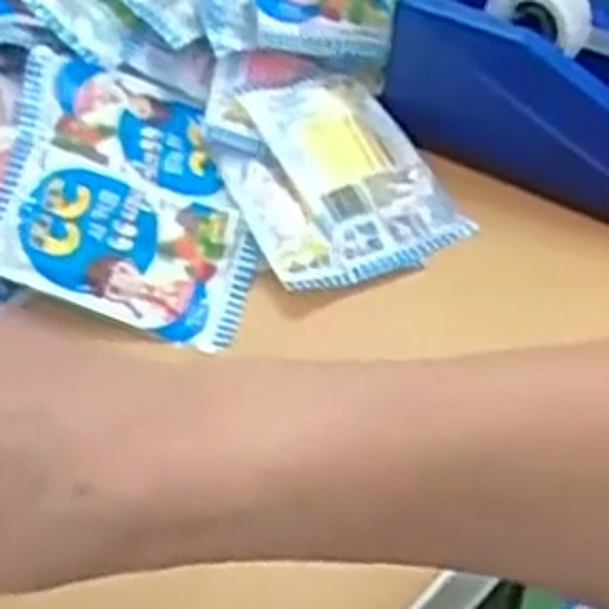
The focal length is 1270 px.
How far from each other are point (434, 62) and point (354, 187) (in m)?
0.068

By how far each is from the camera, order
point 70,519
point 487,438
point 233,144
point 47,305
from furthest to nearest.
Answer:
point 233,144
point 47,305
point 487,438
point 70,519

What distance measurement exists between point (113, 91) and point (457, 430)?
288mm

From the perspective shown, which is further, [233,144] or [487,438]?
[233,144]

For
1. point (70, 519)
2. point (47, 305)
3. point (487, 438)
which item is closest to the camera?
point (70, 519)

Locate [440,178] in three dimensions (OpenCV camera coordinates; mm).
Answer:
(61, -55, 571)

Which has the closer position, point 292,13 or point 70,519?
point 70,519

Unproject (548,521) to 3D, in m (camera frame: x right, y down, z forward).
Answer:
(0.064, 0.057, 0.329)

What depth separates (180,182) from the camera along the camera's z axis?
1.755 ft

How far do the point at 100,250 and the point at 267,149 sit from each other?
89 millimetres

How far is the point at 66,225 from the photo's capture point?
0.504 m

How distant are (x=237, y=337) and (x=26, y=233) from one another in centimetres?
9.0

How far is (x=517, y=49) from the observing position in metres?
0.536

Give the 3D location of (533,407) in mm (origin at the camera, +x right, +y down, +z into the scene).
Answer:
(60, 27, 329)

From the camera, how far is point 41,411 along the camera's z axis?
292 mm

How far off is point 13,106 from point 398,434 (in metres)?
0.292

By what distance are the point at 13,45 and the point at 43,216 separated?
9.2cm

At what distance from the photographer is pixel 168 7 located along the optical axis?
0.570 meters

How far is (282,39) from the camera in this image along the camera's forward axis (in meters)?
0.566

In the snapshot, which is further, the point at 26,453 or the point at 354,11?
the point at 354,11

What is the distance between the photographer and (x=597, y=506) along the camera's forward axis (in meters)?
0.329

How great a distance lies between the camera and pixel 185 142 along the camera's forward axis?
0.546 metres

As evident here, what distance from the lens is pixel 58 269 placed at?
1.623ft
